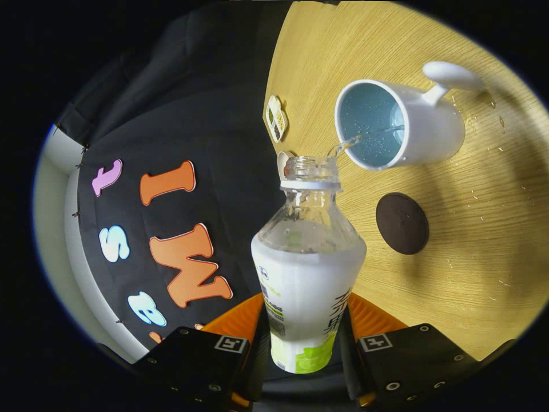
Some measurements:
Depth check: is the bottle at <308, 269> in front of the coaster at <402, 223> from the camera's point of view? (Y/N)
Y

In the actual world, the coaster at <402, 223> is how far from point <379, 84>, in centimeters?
Approximately 21.7 cm.

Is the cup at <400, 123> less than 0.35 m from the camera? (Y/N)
Y

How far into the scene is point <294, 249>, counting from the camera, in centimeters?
About 8.1 cm from the camera.

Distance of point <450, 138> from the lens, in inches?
3.6 in, roughly.

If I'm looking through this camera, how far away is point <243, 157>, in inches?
Estimated at 30.0 in.

